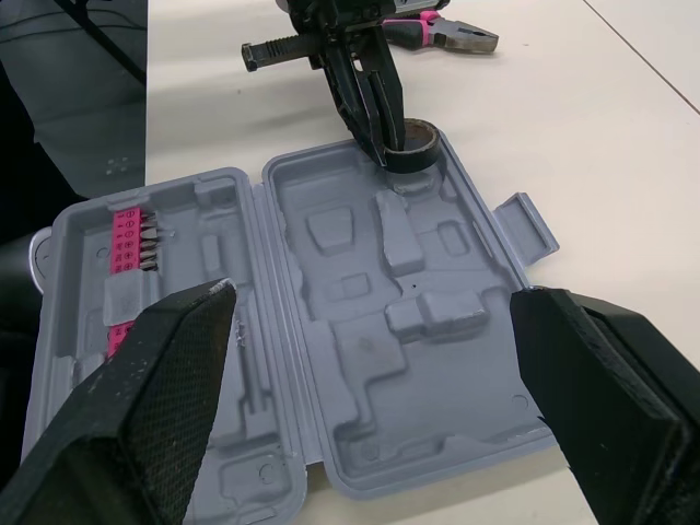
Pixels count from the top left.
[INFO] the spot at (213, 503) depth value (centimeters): 18.4
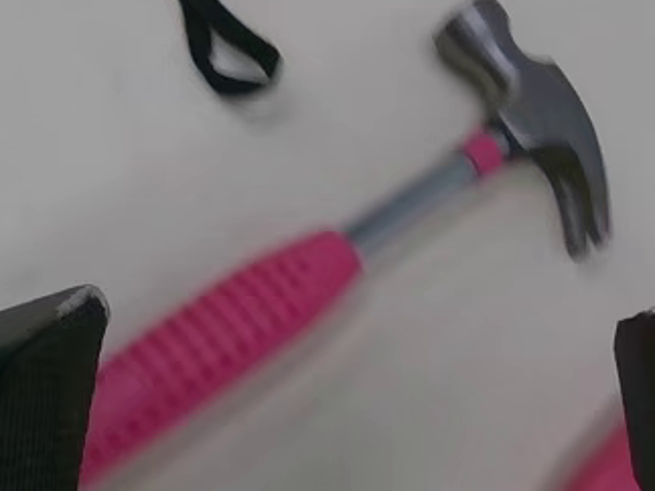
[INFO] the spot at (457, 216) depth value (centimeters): 20.7
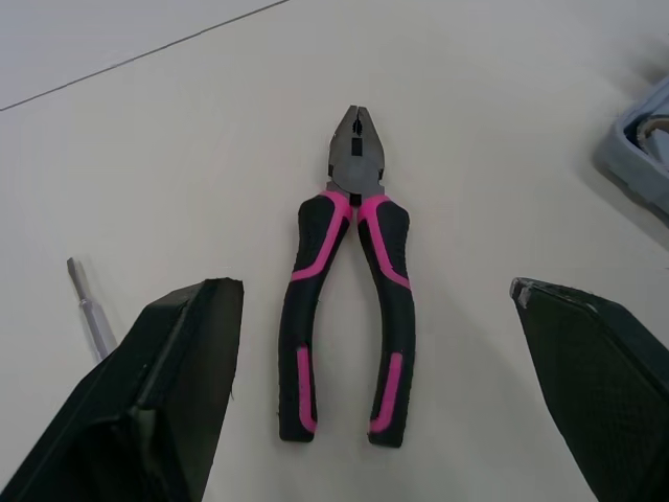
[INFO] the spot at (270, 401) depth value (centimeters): 16.0
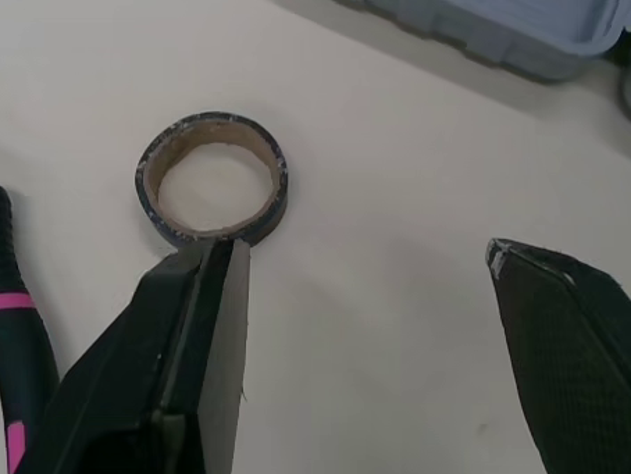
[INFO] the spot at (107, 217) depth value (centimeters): 16.1
